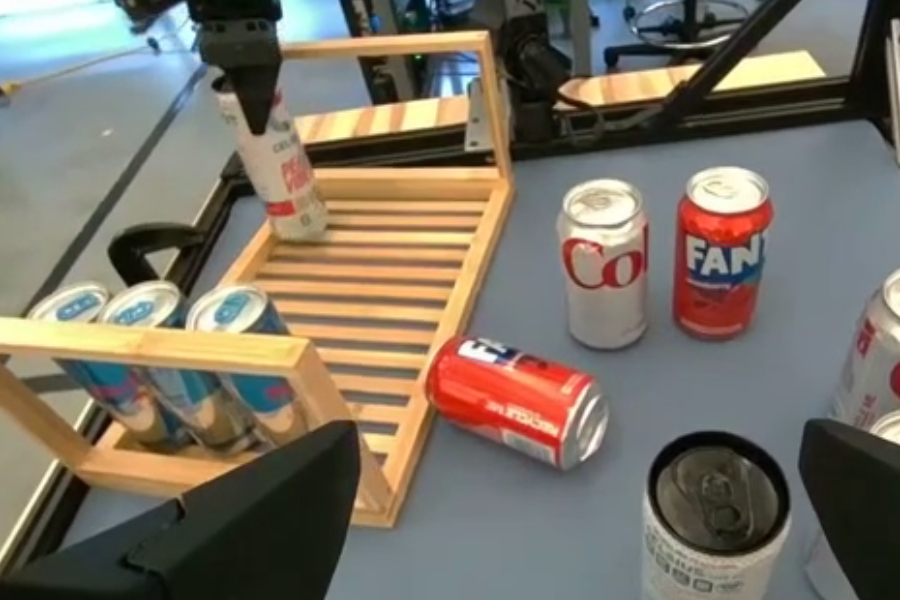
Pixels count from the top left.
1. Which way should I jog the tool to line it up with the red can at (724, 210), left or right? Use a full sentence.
The lateral correction needed for the red can at (724, 210) is to the right.
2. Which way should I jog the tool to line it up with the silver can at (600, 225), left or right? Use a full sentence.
The lateral correction needed for the silver can at (600, 225) is to the right.
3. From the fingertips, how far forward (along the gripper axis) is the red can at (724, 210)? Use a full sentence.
The fingertips would draw even with the red can at (724, 210) after a forward move of 320 mm.
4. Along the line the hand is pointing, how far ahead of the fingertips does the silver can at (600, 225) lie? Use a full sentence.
The approach-axis offset between the TCP and the silver can at (600, 225) is 322 mm.
